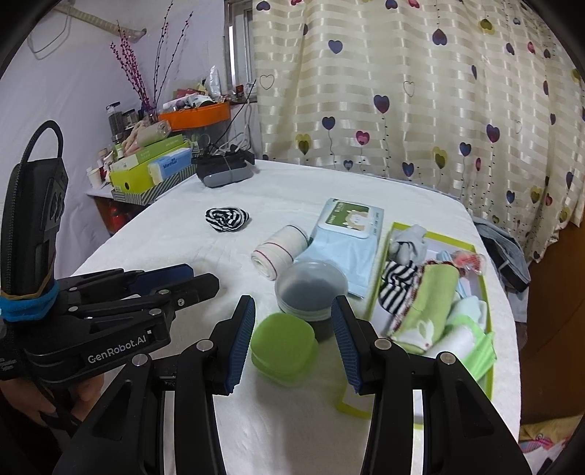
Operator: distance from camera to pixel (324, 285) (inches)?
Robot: It's roughly 8.2 inches from the lens.
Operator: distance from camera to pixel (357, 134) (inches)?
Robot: It's roughly 25.7 inches from the lens.
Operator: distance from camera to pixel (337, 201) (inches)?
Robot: It's roughly 13.1 inches from the lens.
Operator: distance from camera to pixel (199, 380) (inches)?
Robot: It's roughly 2.3 inches from the lens.
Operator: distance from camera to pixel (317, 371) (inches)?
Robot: It's roughly 7.6 inches from the lens.
